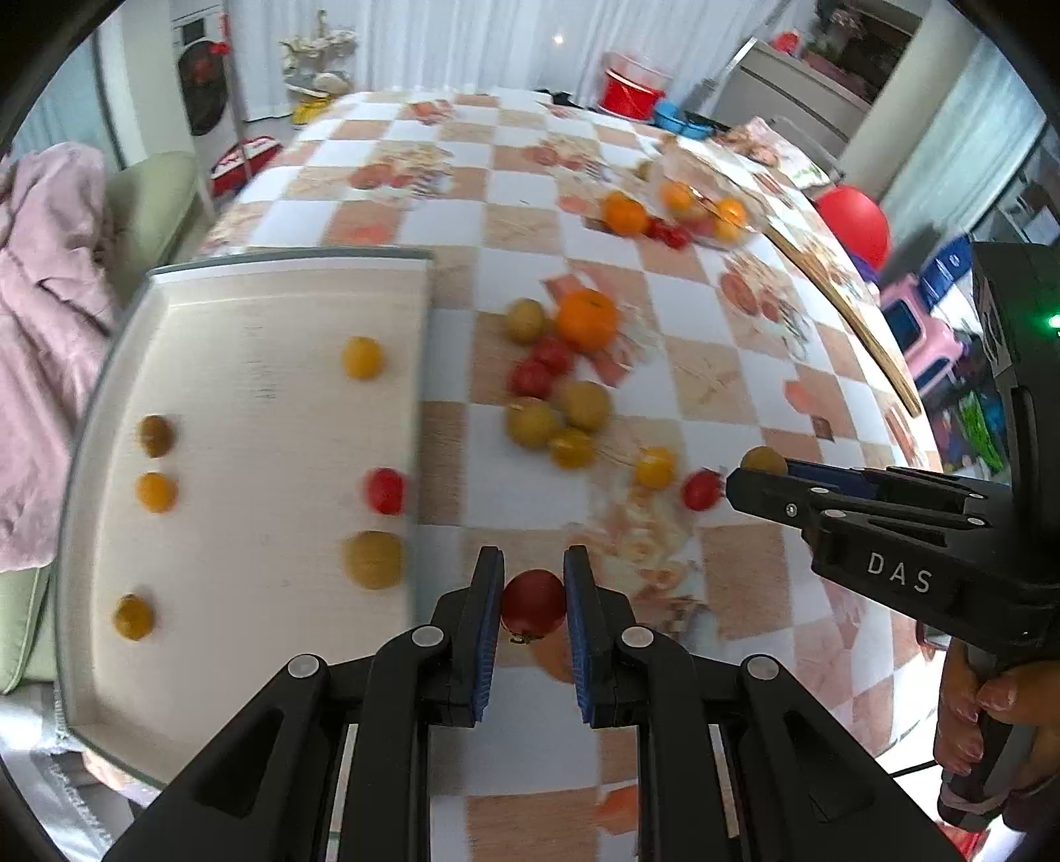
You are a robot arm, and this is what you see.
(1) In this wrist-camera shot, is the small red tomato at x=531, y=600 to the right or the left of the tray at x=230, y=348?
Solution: right
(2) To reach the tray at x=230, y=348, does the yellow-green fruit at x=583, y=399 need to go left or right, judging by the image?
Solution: left
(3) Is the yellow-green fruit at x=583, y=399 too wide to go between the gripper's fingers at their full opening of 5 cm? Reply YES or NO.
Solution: NO
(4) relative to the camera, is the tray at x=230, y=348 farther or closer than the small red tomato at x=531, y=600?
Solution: farther
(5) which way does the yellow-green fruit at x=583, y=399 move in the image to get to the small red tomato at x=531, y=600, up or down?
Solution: down
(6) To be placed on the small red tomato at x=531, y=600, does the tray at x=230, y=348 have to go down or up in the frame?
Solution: down
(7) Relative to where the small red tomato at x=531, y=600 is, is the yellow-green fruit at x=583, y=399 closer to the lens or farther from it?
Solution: farther
